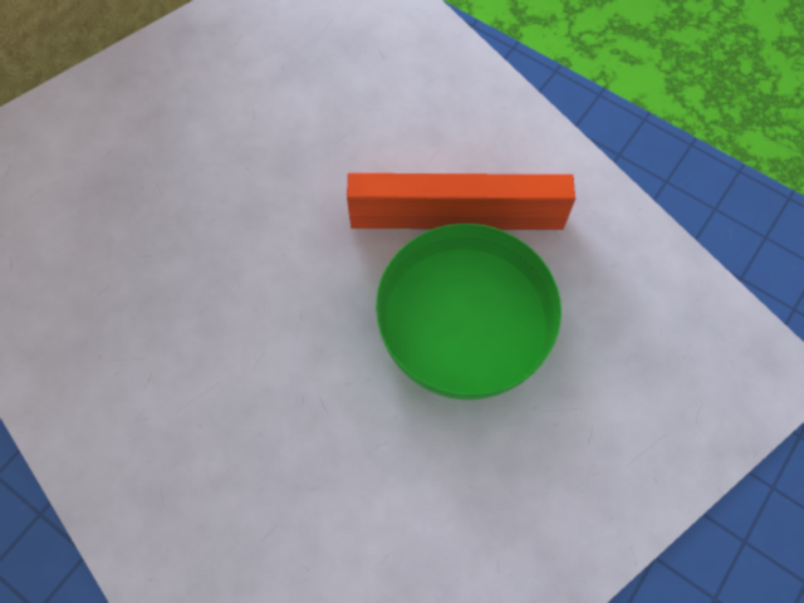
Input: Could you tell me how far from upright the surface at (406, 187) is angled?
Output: 90 deg
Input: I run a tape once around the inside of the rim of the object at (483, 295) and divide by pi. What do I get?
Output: 11.7 centimeters
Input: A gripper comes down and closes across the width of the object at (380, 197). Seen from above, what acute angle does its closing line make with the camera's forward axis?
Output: 1 deg
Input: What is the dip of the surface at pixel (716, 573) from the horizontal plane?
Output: 0 deg
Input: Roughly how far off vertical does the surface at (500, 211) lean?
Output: 0 deg
